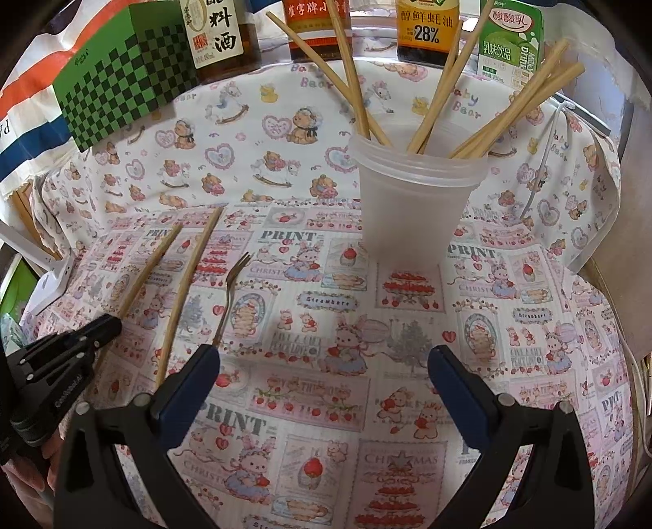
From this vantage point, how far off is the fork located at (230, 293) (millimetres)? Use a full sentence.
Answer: From where the picture was taken, the fork located at (230, 293) is about 193mm away.
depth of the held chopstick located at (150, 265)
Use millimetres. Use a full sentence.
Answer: The range from the camera to the held chopstick located at (150, 265) is 225mm.
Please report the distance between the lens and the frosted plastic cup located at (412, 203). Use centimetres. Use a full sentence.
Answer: The z-distance from the camera to the frosted plastic cup located at (412, 203) is 13.6cm.
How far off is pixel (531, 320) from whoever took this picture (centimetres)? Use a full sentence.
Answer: The depth of pixel (531, 320) is 15.0cm.
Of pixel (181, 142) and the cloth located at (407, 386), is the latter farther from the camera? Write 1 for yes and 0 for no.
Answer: 0
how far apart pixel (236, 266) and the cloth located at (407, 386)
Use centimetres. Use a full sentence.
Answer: The Euclidean distance from pixel (236, 266) to the cloth located at (407, 386) measures 16.7cm.
